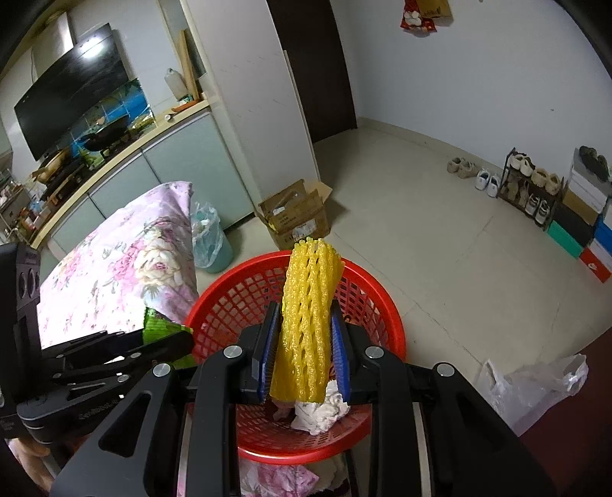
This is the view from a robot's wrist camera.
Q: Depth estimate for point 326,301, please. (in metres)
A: About 0.103 metres.
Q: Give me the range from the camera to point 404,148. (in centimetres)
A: About 162.5 centimetres.
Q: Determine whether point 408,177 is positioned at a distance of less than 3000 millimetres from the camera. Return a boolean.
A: True
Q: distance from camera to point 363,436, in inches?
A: About 4.8 inches.
